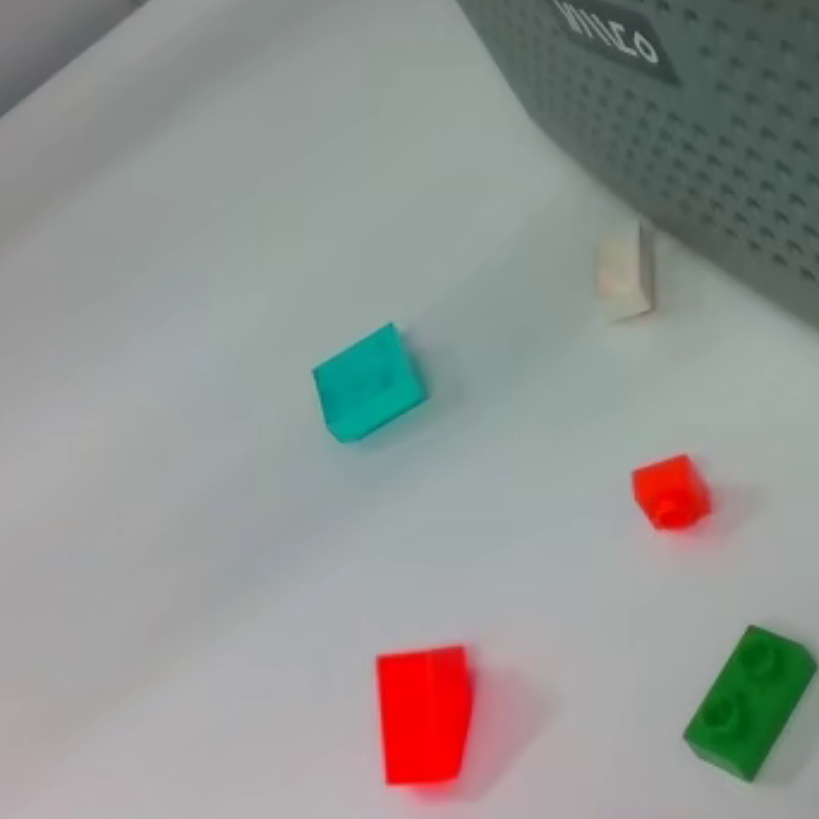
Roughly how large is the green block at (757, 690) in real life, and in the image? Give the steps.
Physical span ~ 3.3 cm
Endpoints: (715, 763), (788, 639)
Span in the image = sqrt((788 - 715)**2 + (763 - 639)**2) = 144 px
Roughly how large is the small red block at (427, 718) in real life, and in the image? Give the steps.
Physical span ~ 3.1 cm
Endpoints: (422, 652), (432, 781)
Span in the image = sqrt((432 - 422)**2 + (781 - 652)**2) = 129 px
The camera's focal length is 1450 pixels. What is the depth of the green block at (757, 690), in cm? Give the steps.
Distance from the camera = focal length * physical span / span in the image = 1450 * 3.3 / 144 = 33.2 cm
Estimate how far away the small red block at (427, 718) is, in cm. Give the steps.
Distance from the camera = focal length * physical span / span in the image = 1450 * 3.1 / 129 = 34.8 cm
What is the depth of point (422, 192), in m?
0.536
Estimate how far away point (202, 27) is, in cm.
71.7
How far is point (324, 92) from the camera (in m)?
0.618
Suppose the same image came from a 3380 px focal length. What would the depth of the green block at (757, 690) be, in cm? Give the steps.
Distance from the camera = focal length * physical span / span in the image = 3380 * 3.3 / 144 = 77.5 cm
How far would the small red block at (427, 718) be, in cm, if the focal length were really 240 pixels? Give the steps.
Distance from the camera = focal length * physical span / span in the image = 240 * 3.1 / 129 = 5.8 cm
